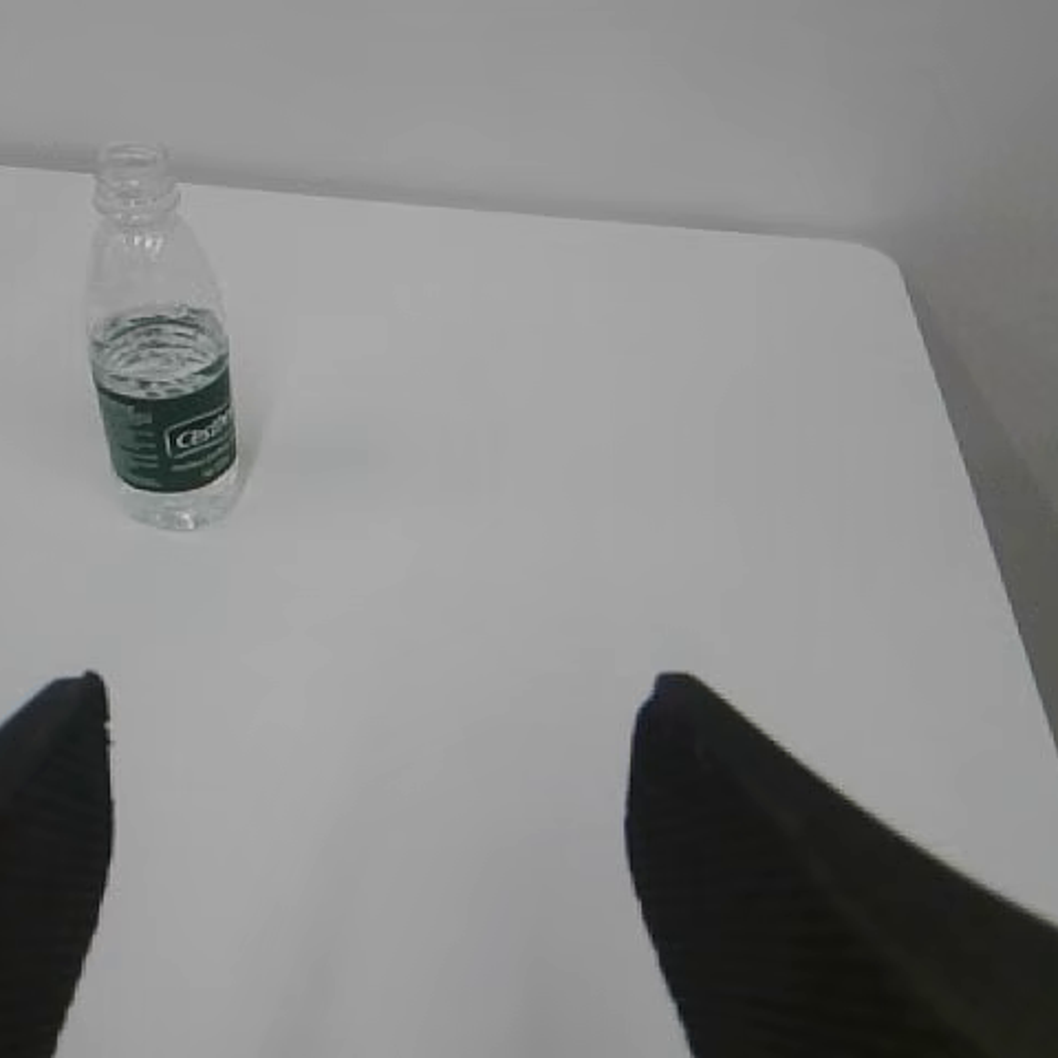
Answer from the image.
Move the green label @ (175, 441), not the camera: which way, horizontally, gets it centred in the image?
Right.
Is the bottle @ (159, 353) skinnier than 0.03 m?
No.
